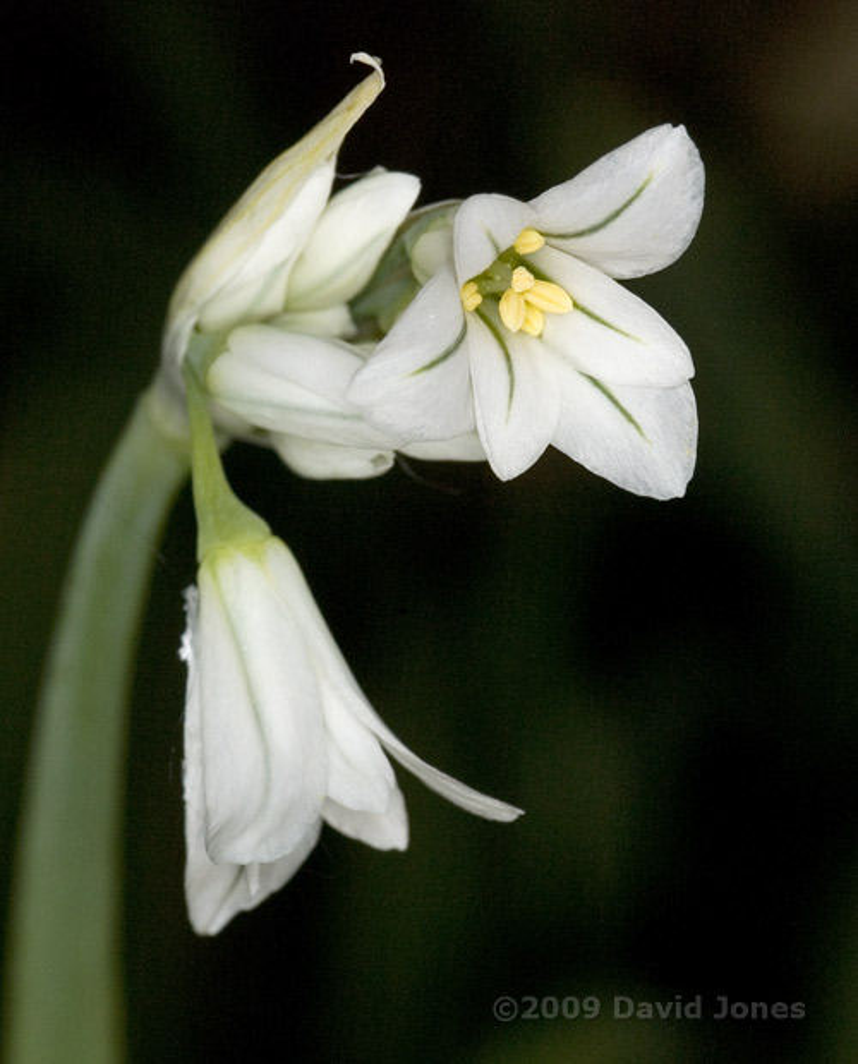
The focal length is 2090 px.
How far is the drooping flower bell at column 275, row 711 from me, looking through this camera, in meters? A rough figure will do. I'd estimate 0.09 m.
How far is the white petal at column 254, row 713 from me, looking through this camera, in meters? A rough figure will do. I'd estimate 0.09 m.
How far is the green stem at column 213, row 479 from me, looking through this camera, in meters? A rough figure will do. I'd estimate 0.10 m.
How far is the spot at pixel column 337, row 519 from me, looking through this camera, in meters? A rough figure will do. I'd estimate 0.14 m.
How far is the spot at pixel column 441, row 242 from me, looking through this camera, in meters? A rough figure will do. I'd estimate 0.09 m.
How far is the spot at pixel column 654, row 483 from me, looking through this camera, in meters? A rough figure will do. I'd estimate 0.09 m.
